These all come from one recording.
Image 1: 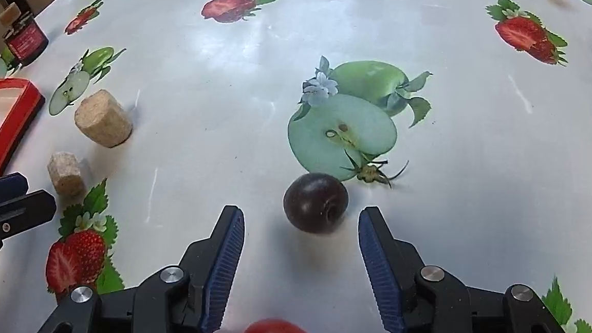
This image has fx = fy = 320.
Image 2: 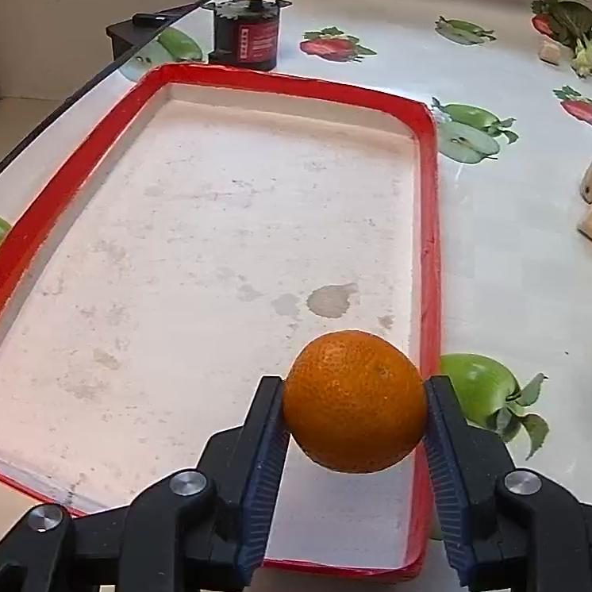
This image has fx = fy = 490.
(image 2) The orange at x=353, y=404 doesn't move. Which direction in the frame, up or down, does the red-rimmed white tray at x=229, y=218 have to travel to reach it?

Down.

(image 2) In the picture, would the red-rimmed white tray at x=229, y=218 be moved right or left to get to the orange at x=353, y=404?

Right.

